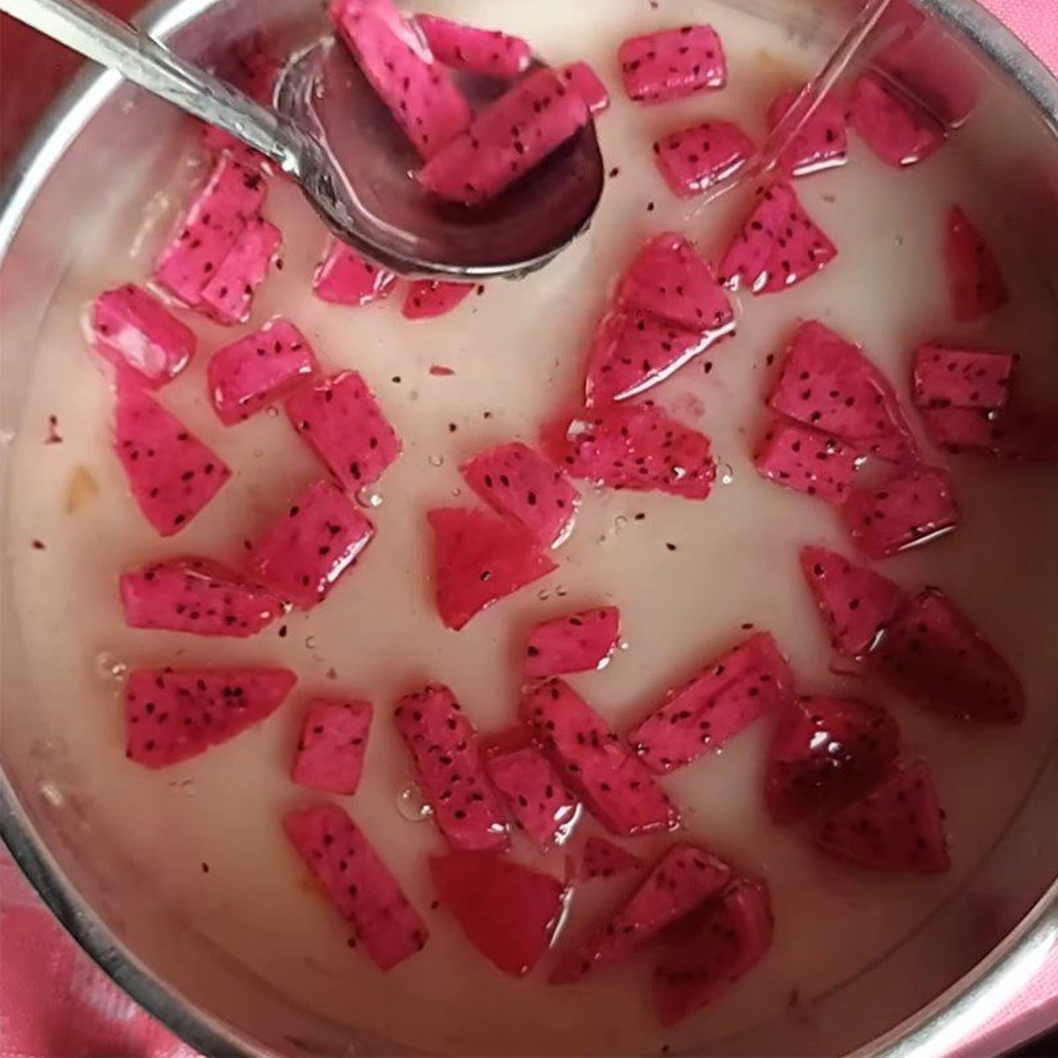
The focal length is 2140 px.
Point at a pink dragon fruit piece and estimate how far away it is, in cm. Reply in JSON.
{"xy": [648, 909], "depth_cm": 39.5}
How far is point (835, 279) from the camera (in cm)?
42.1
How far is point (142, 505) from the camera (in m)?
0.409
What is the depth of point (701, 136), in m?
0.421
